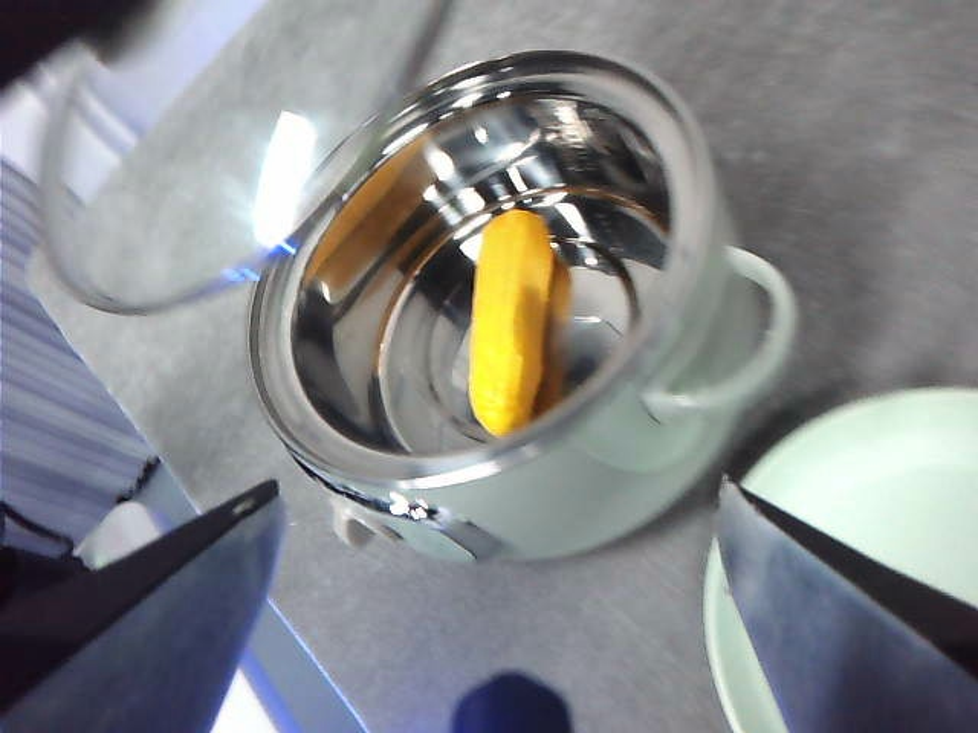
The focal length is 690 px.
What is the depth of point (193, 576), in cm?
9.7
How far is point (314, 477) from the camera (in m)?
0.319
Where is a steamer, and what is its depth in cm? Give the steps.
Location: (596, 484)
Edge pixels: (295, 455), (719, 189)
Apparent size = sqrt((719 - 295)^2 + (455 - 189)^2) = 501 px
Real size ≈ 21.2 cm
Depth = focal length * real size / apparent size = 690 * 21.2 / 501 = 29.2 cm
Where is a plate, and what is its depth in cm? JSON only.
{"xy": [856, 506], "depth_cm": 32.4}
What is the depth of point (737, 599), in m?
0.123
